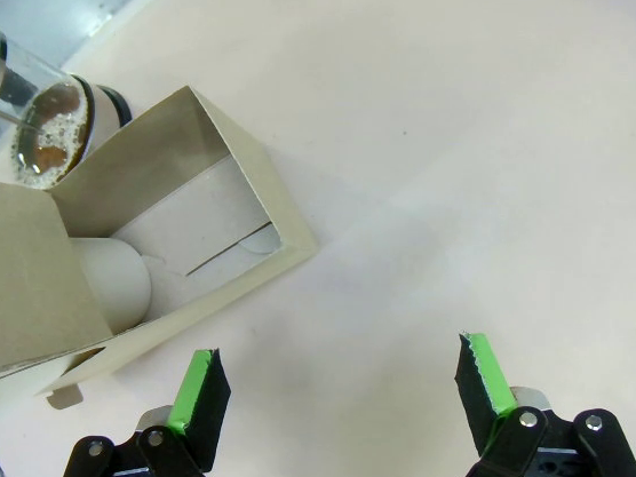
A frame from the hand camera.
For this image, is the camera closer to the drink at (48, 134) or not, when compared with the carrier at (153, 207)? Yes.
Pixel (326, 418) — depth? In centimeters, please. 23.3
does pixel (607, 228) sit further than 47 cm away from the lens No.
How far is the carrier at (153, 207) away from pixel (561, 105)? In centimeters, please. 27.6
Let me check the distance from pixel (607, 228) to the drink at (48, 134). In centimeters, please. 33.7
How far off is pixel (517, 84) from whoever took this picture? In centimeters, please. 23.0
